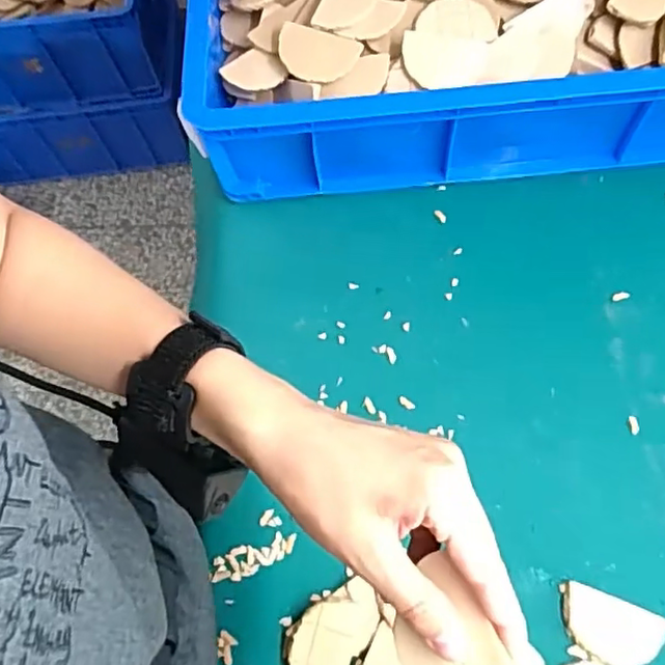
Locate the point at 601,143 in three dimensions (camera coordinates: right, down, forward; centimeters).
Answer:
(24.9, -17.6, 57.5)

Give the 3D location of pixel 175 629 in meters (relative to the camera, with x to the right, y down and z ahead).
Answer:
(-0.087, 0.165, 0.361)

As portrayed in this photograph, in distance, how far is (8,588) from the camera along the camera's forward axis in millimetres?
194

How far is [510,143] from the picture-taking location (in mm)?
593

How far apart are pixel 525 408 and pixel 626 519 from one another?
10.9 centimetres

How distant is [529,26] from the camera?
1.682 feet

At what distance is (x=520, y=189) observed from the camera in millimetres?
591

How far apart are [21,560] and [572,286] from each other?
48.1 centimetres

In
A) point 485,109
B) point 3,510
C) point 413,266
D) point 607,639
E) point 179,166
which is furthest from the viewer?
point 179,166

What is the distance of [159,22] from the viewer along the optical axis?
53.68 inches

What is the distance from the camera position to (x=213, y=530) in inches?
19.29

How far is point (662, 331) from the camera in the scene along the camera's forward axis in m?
0.533

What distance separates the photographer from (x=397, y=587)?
0.823 feet

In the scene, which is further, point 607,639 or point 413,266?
point 413,266

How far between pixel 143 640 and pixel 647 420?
413 mm

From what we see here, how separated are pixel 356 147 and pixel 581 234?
22.0 cm

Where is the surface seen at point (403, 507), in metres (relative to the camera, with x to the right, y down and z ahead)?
(0.028, 0.068, 0.248)

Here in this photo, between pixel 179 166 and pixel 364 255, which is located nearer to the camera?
pixel 364 255

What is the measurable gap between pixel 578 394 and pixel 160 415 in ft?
1.192

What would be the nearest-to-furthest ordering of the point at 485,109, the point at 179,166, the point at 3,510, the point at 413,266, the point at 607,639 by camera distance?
the point at 3,510 → the point at 607,639 → the point at 485,109 → the point at 413,266 → the point at 179,166

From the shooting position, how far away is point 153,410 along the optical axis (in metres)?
0.292

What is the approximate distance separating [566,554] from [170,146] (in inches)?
52.44

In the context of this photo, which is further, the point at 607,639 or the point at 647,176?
the point at 647,176
